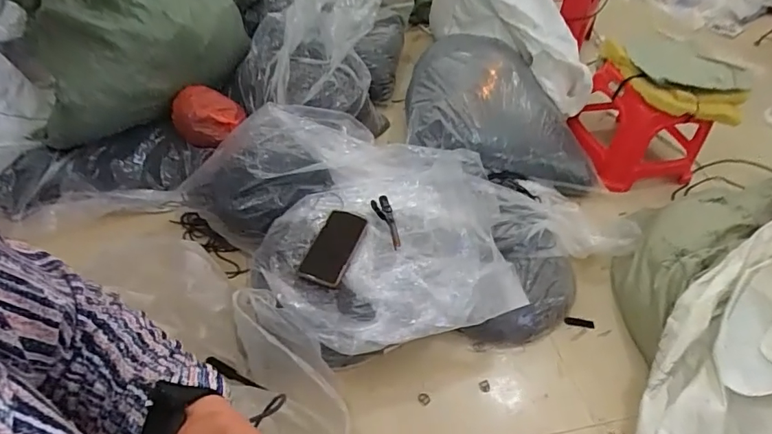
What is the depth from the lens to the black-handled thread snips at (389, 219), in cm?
91.2
